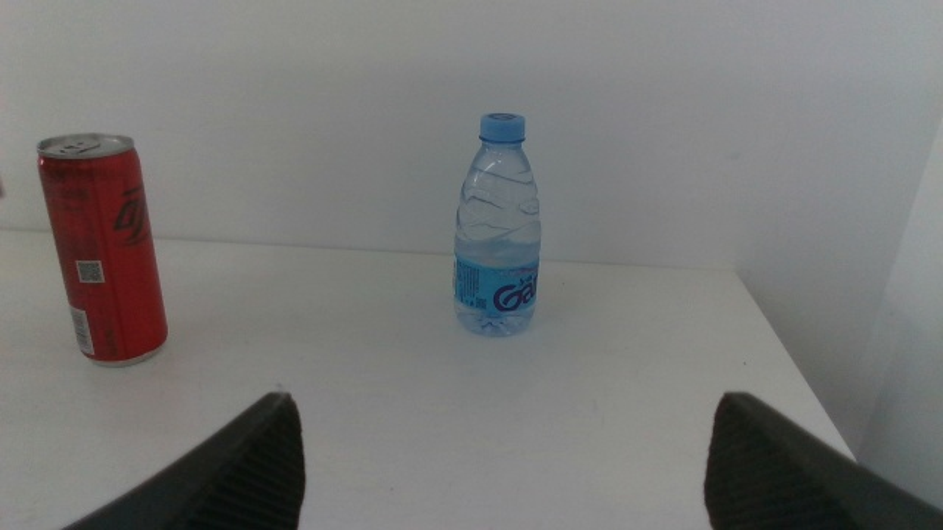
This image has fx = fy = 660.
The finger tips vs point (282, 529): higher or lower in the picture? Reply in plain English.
The finger tips are higher in the picture.
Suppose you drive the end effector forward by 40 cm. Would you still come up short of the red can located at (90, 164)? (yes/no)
No
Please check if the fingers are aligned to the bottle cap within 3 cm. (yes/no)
Yes
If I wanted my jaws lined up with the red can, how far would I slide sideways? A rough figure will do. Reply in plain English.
24 cm to the left, more or less.
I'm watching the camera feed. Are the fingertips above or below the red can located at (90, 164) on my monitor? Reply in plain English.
The fingertips appear below the red can located at (90, 164) in the image.
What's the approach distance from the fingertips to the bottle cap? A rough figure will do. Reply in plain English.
Close to 37 cm.
